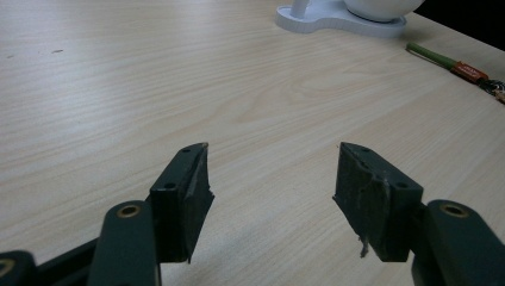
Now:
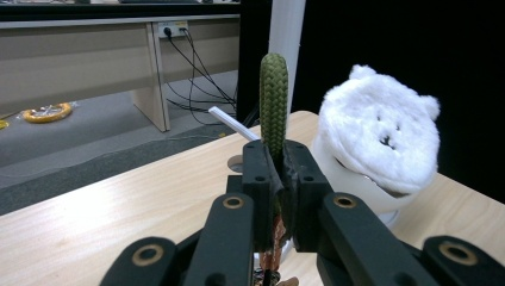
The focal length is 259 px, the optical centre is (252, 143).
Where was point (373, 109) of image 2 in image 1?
out of view
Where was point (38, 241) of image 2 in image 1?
out of view
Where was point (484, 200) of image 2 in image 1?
[472, 39]
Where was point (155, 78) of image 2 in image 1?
out of view
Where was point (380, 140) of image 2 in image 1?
out of view
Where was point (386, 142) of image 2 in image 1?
out of view
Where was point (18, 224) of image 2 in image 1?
out of view
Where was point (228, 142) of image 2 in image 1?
out of view
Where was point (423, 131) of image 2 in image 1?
out of view
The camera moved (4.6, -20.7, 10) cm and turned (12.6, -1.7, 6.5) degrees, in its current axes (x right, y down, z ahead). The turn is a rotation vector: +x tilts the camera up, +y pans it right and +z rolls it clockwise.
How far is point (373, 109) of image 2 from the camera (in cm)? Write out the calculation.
Match in image 1: out of view, so can't triangulate
Estimated depth ≈ 28.8 cm
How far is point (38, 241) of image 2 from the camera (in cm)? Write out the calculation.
Match in image 1: out of view, so can't triangulate
Estimated depth ≈ 28.0 cm
